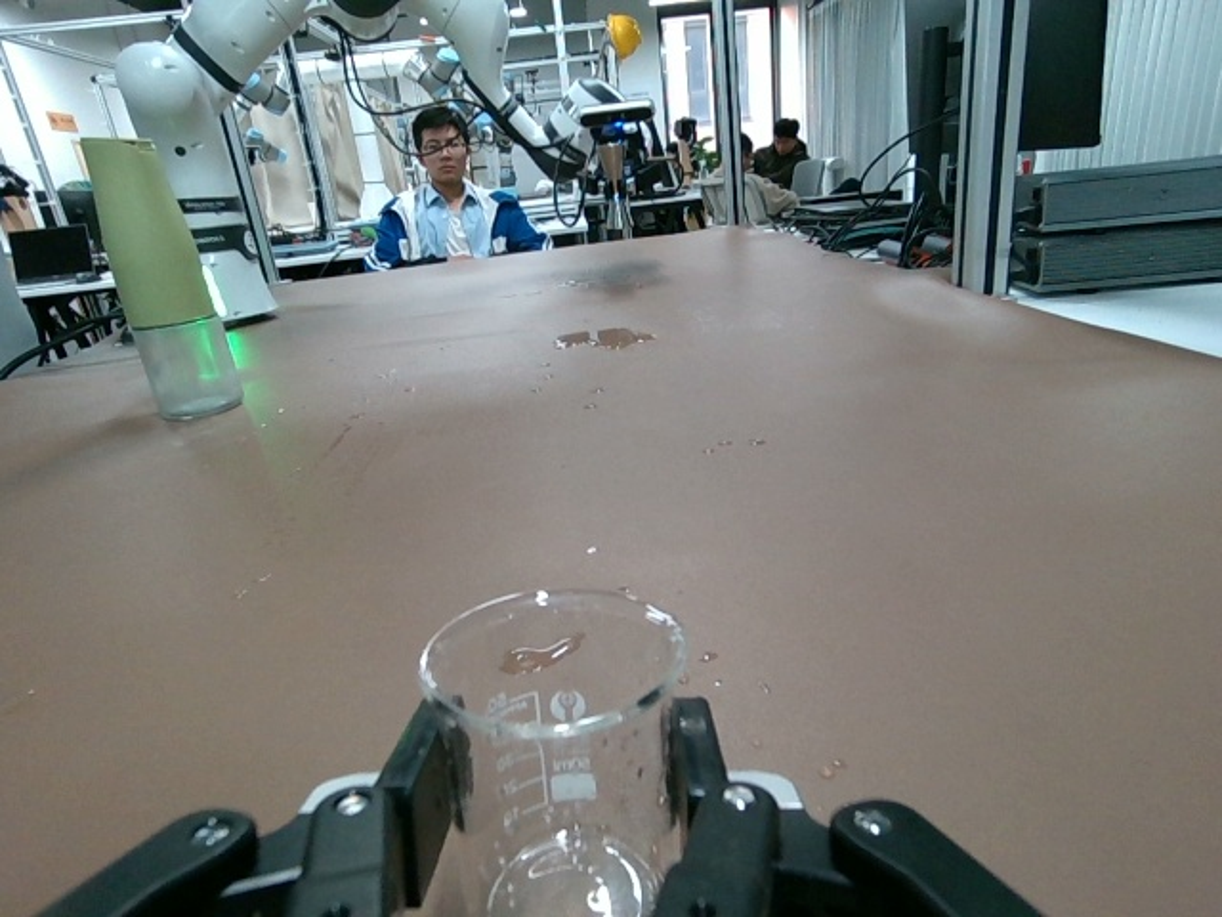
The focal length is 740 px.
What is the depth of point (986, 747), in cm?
21.1
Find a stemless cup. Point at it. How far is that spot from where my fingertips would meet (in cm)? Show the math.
Where the fingertips would meet: pixel (567, 731), depth ≈ 16.4 cm
Stemless cup: pixel (548, 686), depth ≈ 16.4 cm
Forward = object depth - fingertip depth = 16.4 - 16.4 = 0.0 cm
Right of the fingertips ≈ -0.4 cm
Down from the fingertips ≈ -1.0 cm
Straight-line distance = √(forward² + right² + down²) = √(0.0² + (-0.4)² + (-1.0)²) = 1.1 cm
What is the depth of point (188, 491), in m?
0.483
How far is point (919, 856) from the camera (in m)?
0.099
